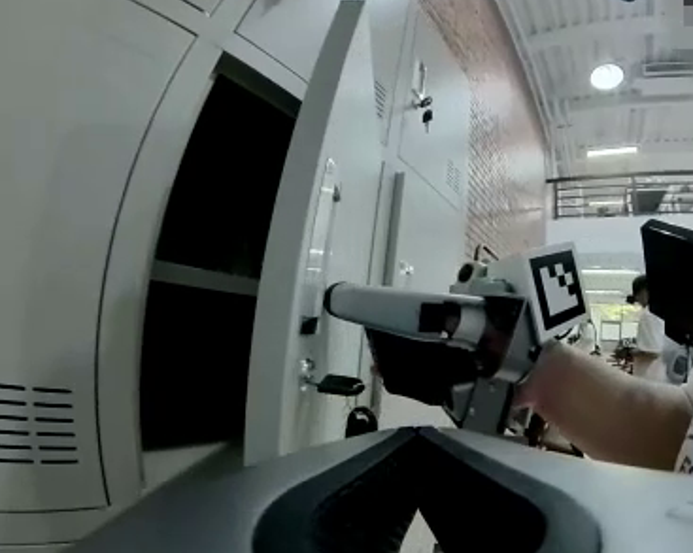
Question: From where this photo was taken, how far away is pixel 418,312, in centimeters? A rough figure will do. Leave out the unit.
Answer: 17

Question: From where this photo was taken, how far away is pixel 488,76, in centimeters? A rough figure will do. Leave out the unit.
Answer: 213

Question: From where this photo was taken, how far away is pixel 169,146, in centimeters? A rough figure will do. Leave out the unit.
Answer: 23

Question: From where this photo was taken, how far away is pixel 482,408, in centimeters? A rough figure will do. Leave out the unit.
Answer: 17

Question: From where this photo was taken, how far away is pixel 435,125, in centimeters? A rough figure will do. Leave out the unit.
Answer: 55

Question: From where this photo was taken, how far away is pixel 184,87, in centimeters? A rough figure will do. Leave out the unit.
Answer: 23

